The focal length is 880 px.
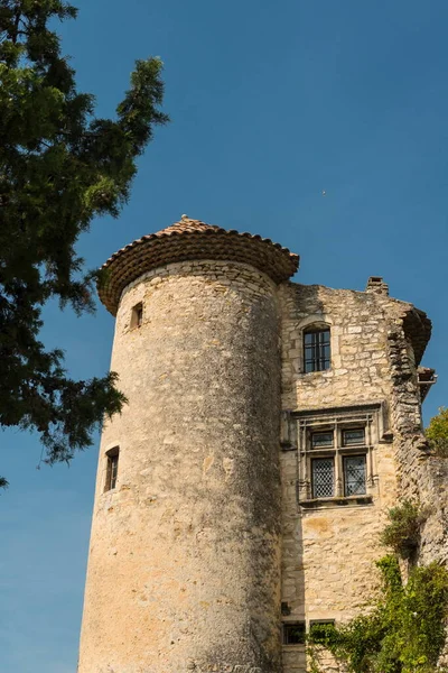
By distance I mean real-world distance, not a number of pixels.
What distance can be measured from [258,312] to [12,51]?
8.22m

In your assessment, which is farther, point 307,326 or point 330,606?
point 307,326

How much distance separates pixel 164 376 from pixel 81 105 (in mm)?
6130

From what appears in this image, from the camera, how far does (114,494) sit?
1595 cm

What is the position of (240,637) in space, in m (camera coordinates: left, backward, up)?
(-0.26, -14.22, -4.87)

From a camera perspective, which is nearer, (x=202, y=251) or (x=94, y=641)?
(x=94, y=641)

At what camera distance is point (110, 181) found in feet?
35.2

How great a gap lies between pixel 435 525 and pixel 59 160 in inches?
323

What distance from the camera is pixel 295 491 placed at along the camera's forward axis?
53.3ft

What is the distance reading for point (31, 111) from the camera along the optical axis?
32.1ft

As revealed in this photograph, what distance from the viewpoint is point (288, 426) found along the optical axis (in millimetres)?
16844

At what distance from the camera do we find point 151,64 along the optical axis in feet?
39.8

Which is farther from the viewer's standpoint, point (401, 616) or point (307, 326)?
point (307, 326)

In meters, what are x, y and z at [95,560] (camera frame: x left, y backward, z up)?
(2.30, -15.72, -4.00)

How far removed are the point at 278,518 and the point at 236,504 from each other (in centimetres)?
108

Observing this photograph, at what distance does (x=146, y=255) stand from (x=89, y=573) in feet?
20.7

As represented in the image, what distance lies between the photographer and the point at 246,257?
1775 centimetres

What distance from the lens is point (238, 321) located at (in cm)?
1705

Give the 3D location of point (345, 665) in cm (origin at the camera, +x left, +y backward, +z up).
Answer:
(-201, -1453, -544)

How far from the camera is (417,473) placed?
1503 centimetres

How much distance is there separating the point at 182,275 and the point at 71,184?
23.8 ft
